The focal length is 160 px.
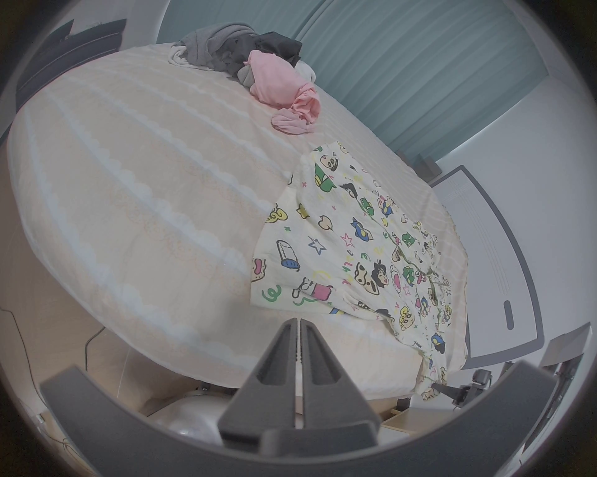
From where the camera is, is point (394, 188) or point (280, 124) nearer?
point (280, 124)

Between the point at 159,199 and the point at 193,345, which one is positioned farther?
the point at 159,199

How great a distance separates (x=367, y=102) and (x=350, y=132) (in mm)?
932

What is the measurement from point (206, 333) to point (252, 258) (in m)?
0.078

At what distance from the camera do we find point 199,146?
0.562 feet

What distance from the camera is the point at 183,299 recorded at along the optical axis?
0.108 meters

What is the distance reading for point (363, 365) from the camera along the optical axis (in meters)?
0.171

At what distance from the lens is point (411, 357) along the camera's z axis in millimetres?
219

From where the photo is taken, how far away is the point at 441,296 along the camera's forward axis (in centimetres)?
36.6

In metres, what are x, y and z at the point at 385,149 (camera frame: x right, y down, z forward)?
(0.605, -0.616, 0.943)

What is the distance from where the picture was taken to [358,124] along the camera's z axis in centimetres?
86.2

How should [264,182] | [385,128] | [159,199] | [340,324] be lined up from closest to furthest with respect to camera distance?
[159,199]
[340,324]
[264,182]
[385,128]

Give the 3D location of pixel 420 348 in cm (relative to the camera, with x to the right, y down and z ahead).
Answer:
(24.0, 21.5, 22.7)

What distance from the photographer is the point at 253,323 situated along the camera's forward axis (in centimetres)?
13.0

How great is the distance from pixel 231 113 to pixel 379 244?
0.366 m

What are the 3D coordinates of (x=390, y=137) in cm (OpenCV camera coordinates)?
(90.4, -99.2, 128.6)

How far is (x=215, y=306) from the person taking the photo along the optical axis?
119 mm

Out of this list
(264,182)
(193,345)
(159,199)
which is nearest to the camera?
(193,345)

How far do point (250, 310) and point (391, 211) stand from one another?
1.343ft

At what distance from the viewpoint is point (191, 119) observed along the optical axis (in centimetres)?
18.0

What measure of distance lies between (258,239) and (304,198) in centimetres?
8.5

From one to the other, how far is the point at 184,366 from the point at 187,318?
42mm

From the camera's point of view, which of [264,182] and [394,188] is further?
[394,188]
